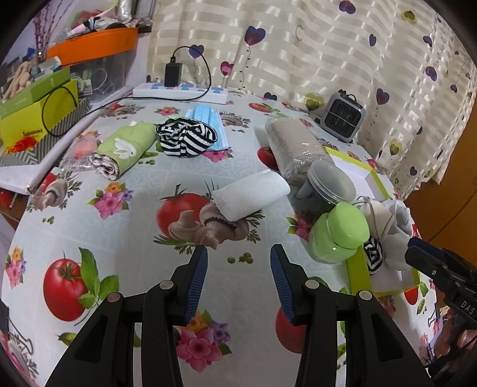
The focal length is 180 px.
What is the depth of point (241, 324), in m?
0.135
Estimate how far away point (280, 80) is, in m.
0.480
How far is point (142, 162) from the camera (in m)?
0.230
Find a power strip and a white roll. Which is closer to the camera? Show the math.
Power strip: pixel (187, 90), depth ≈ 39.0 cm
White roll: pixel (247, 195), depth ≈ 20.9 cm
Depths: 20.9 < 39.0
Answer: white roll
